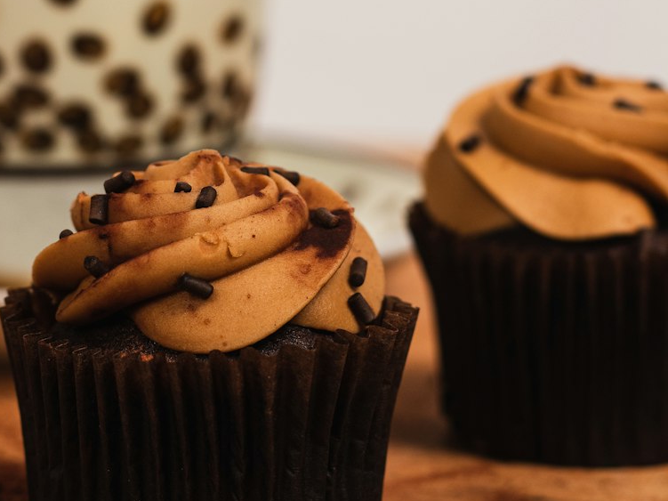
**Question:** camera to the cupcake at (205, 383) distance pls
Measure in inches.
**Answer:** 16.1 inches.

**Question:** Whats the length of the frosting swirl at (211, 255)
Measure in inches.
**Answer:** 2.2 inches.

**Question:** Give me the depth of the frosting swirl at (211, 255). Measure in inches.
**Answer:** 16.2 inches.

